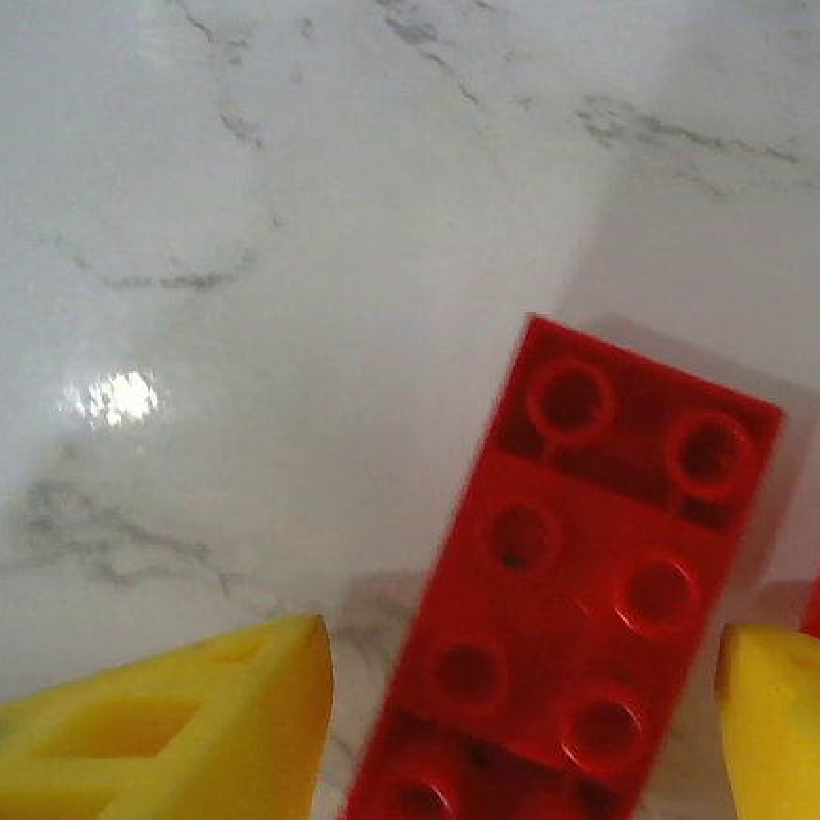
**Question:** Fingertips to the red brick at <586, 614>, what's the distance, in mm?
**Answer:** 15mm

